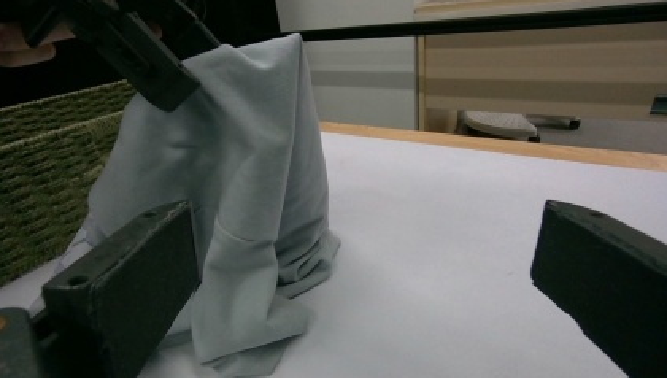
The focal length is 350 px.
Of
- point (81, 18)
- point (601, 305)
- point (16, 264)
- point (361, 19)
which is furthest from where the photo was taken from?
point (361, 19)

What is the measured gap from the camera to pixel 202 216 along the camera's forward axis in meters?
0.222

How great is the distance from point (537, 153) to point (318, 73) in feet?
4.755

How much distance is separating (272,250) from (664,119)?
4.682 ft

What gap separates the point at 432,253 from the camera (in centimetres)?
29.4

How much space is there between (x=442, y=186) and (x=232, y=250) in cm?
25.6

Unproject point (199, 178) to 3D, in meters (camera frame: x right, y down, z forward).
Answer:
(-0.083, -0.006, 0.213)

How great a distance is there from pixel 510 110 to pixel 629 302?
151.1cm

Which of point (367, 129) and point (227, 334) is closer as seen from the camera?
point (227, 334)

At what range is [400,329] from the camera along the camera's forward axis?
231mm

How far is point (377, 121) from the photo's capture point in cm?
171.4

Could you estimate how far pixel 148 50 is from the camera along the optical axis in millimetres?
157

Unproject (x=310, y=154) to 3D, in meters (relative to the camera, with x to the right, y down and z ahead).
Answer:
(-0.017, -0.025, 0.255)

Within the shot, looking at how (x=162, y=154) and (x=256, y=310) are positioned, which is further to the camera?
(x=256, y=310)

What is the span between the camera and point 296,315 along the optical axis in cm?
24.4

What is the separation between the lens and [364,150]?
50.2cm

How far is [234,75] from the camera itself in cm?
19.4

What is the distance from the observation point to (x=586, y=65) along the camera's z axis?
1.172 meters

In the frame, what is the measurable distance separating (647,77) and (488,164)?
110.8 cm

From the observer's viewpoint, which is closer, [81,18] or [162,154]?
[81,18]

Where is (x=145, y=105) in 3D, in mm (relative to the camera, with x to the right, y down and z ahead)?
(-106, -47, 194)

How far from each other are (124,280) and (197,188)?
6.26 inches

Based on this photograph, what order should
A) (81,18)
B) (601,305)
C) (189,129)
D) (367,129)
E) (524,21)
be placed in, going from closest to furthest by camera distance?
(601,305) < (81,18) < (189,129) < (367,129) < (524,21)
